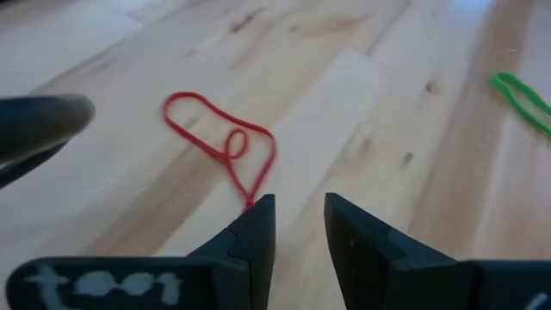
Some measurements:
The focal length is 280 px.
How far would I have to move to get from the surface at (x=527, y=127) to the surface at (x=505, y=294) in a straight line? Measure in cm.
22.8 cm

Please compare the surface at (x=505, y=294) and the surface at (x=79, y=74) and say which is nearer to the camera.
the surface at (x=505, y=294)

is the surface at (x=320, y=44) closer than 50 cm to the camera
yes

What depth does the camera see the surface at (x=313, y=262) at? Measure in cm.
13.4 cm

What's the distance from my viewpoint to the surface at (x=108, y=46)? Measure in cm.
19.7 cm

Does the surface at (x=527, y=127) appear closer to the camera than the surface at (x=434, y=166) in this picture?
no

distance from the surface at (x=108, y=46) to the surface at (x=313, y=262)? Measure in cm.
20.0 cm

